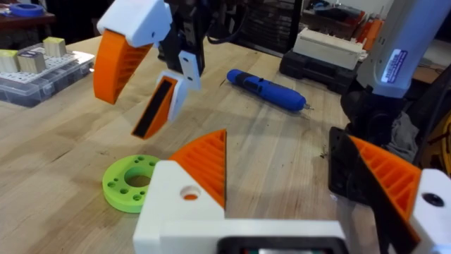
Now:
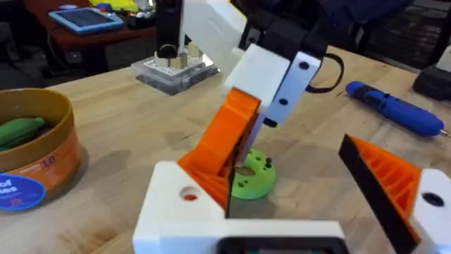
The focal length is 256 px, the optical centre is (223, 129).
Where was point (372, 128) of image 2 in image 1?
[254, 110]
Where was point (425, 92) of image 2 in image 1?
[288, 73]
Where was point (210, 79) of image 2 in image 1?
[81, 81]
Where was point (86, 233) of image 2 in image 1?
out of view
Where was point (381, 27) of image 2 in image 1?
[248, 18]
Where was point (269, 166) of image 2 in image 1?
hidden
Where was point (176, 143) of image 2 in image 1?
[46, 167]
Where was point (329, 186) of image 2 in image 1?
[227, 174]
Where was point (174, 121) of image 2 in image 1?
[39, 139]
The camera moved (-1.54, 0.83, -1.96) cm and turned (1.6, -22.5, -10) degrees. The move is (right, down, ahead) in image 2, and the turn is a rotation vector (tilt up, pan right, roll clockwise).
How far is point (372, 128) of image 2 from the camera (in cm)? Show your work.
In image 1: (254, 110)
Lens distortion: small
Corrected for the turn = (254, 110) rotated by (-1.6, 22.5, 10) degrees = (369, 131)
Parallax in x = 369 - 372 = -3 px, too small to triangulate
Depth by eye ≈ 49.9 cm
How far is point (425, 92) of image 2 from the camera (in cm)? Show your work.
In image 1: (288, 73)
Lens distortion: small
Corrected for the turn = (288, 73) rotated by (-1.6, 22.5, 10) degrees = (424, 94)
Parallax in y = 94 - 92 = 2 px, too small to triangulate
Depth by eye ≈ 62.9 cm
